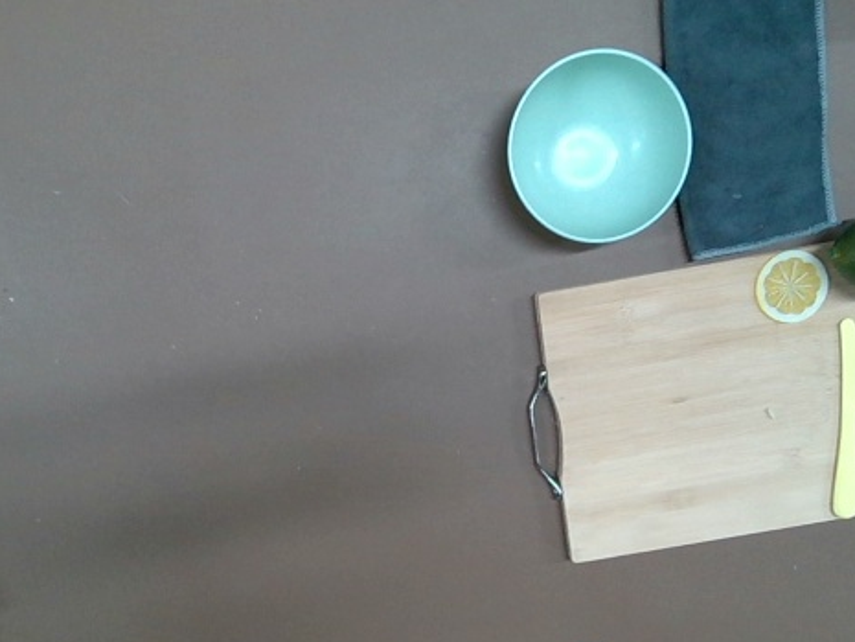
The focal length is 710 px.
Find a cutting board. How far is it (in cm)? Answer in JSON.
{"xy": [695, 405], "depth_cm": 58.7}
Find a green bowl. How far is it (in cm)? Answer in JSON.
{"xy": [598, 144], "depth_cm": 54.6}
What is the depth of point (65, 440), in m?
0.596
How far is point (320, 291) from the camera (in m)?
0.575
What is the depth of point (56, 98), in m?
0.542
